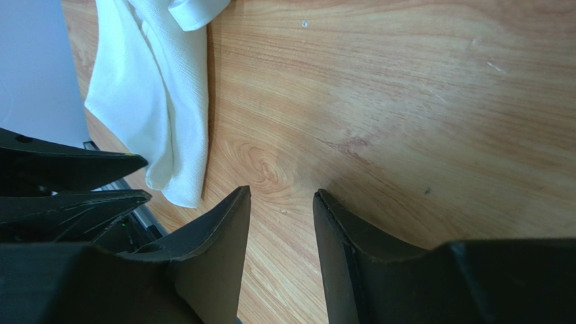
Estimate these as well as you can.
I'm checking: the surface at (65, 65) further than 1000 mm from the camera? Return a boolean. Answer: False
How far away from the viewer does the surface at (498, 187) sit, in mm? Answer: Around 93 mm
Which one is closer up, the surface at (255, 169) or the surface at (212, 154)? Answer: The surface at (255, 169)
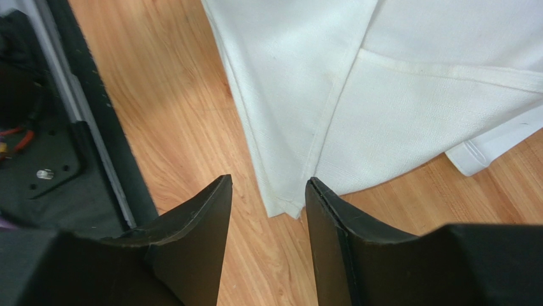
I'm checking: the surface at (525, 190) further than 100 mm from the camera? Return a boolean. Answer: True
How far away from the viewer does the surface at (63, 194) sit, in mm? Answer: Around 279 mm
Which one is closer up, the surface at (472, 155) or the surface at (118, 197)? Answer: The surface at (472, 155)
